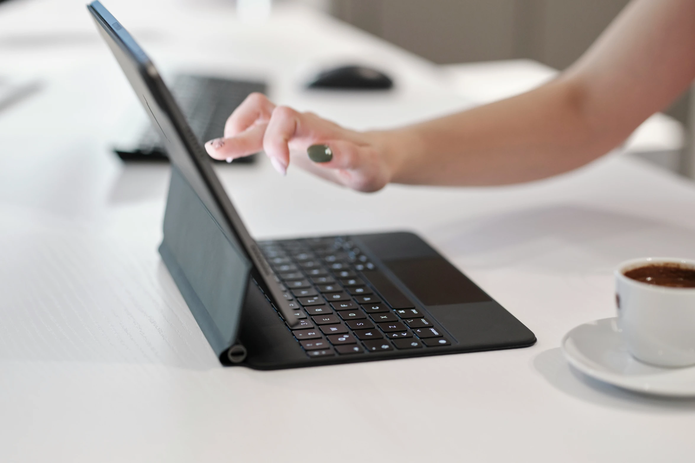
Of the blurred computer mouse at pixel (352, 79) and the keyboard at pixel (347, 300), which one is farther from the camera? blurred computer mouse
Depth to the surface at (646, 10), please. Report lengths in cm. 89
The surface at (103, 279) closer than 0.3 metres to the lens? No
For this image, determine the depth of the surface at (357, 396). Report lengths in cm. 66
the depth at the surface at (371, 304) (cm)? 75
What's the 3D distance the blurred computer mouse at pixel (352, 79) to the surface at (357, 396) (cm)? 80
